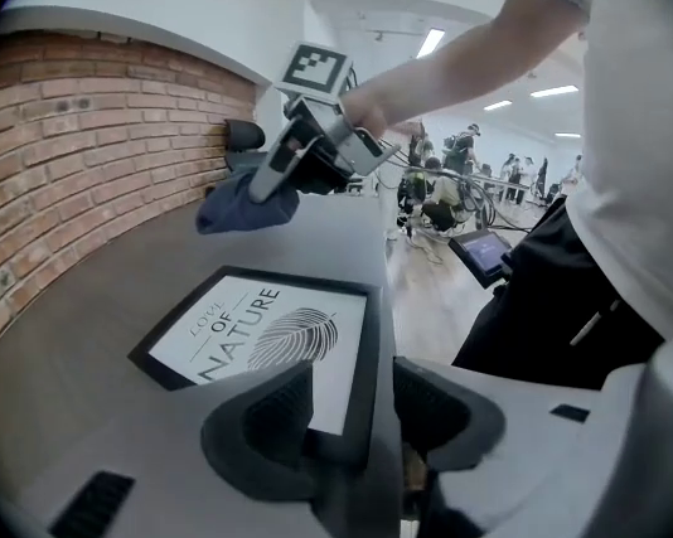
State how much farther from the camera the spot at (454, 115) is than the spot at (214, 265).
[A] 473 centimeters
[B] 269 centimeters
B
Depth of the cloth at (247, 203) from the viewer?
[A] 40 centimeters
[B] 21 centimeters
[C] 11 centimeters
B
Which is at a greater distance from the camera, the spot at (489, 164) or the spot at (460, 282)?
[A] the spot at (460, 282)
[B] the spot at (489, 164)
B
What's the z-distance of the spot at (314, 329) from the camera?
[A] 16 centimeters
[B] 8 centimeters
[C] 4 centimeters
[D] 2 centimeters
A
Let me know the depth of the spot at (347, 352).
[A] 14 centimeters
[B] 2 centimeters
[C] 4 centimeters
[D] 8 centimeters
A
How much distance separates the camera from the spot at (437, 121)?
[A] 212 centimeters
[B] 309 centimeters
B
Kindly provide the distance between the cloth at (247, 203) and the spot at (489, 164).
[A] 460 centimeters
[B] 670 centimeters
A
